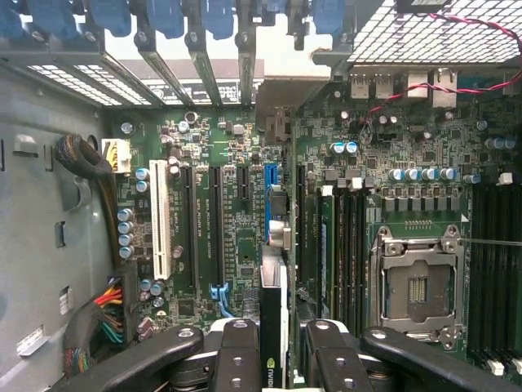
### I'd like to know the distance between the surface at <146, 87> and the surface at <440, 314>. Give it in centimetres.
27.2cm.

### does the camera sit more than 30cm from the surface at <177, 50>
No.

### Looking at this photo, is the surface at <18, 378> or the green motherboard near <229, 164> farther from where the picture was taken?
The green motherboard near <229, 164>.

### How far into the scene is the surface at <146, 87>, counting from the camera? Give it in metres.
0.185m.

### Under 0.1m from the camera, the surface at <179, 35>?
No.

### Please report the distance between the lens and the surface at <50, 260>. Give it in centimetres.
17.2cm.

